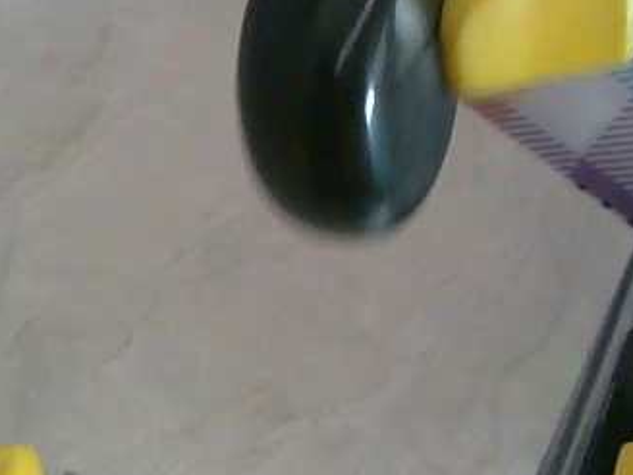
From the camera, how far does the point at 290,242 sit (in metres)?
0.532

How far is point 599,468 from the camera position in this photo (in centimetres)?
49.2

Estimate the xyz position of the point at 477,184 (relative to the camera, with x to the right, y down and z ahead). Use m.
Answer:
(0.142, -0.047, 0.667)

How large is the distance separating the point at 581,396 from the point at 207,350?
272 mm

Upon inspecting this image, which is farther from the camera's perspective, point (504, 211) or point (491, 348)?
point (504, 211)

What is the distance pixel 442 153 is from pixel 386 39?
0.090 ft

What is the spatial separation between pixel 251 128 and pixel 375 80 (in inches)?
0.69

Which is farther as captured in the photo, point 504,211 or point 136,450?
point 504,211

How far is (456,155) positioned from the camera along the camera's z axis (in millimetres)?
684

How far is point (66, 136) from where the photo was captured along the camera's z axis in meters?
0.518

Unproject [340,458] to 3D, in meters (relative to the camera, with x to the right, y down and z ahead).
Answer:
(0.014, 0.124, 0.434)

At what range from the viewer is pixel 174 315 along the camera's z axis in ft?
1.492

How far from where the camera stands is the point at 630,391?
53.1 centimetres

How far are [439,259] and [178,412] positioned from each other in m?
0.248

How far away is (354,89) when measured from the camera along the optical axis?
94 millimetres

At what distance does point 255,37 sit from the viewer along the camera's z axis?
3.79 inches

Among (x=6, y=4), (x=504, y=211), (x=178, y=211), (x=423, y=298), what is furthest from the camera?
(x=504, y=211)
